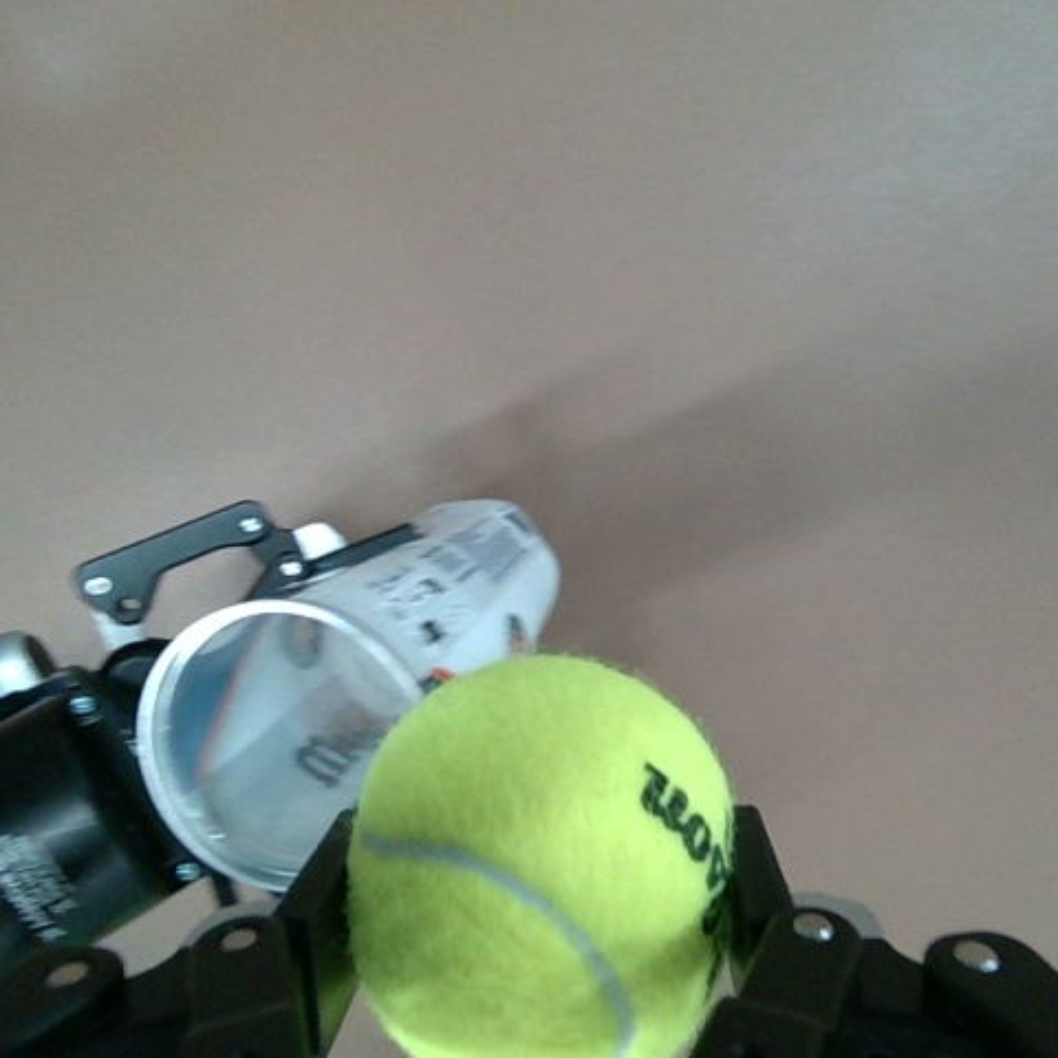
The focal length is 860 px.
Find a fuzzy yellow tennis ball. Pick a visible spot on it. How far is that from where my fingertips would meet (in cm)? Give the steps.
Where the fingertips would meet: pixel (548, 843), depth ~ 16.4 cm
Fuzzy yellow tennis ball: pixel (538, 860), depth ~ 11.5 cm
Ahead = object depth - fingertip depth = 11.5 - 16.4 = -4.9 cm
Right of the fingertips ~ 0.2 cm
Down from the fingertips ~ -1.5 cm
Distance = sqrt(ahead**2 + right**2 + down**2) = sqrt((-4.9)**2 + 0.2**2 + (-1.5)**2) = 5.1 cm
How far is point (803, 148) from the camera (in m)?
0.362
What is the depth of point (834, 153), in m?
0.361
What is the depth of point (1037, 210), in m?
0.356
